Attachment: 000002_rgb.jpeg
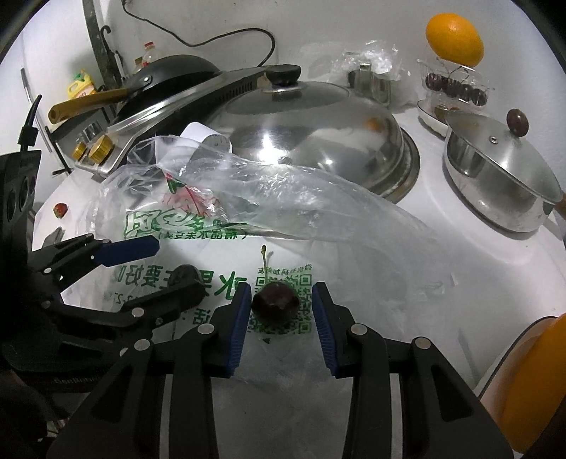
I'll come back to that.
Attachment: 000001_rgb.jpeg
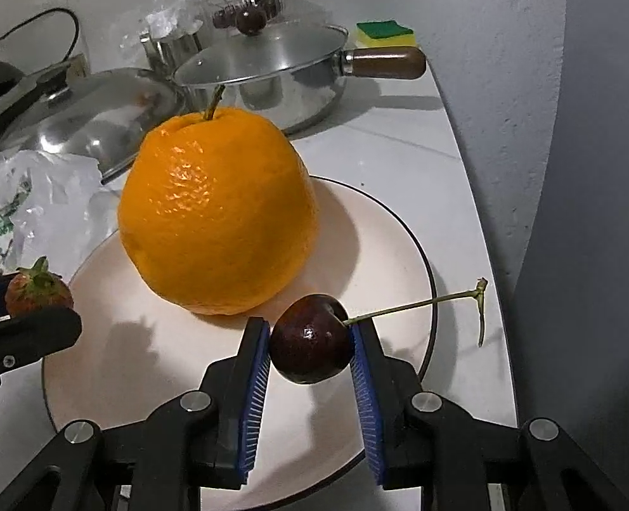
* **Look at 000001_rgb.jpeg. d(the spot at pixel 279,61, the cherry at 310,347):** 31.0 centimetres
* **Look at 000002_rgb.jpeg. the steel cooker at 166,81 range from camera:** 32.4 centimetres
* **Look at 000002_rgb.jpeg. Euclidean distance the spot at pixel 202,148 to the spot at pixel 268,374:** 16.1 centimetres
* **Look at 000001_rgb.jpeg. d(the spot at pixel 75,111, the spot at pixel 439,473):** 43.7 centimetres
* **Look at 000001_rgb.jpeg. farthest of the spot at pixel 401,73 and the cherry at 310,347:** The spot at pixel 401,73
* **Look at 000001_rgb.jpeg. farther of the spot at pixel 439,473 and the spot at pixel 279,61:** The spot at pixel 279,61
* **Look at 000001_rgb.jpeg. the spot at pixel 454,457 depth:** 6.3 centimetres
